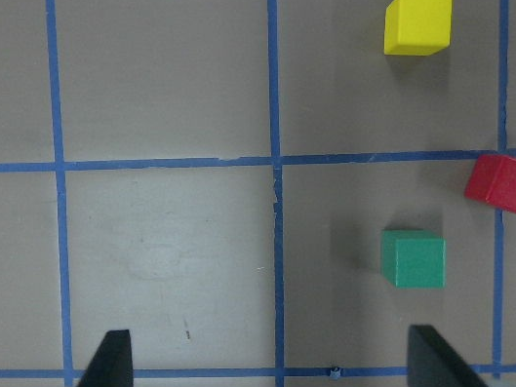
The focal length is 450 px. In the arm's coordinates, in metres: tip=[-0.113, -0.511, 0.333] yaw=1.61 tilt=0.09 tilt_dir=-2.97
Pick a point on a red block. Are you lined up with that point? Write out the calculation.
Red block: pixel (504, 182)
Spot straight below the gripper: (249, 221)
Gap right in the picture ≈ 0.250 m
Gap up in the picture ≈ 0.039 m
Picture right, in the arm's axes = (cos(yaw), sin(yaw)) = (cos(1.61), sin(1.61)) = (-0.039, 0.999)
Picture up, in the arm's axes = (-sin(yaw), cos(yaw)) = (-0.999, -0.039)
Move = gap right × picture right + gap up × picture up = 0.250 × (-0.039, 0.999) + 0.039 × (-0.999, -0.039) = (-0.049, 0.248) m
New position = tip + move = (-0.113, -0.511) + (-0.049, 0.248) = (-0.162, -0.263) m
Distance to move = √((-0.049)² + 0.248²) = 0.253 m
Lined up (within 0.02 m)? 0.253 ≥ 0.02, so no
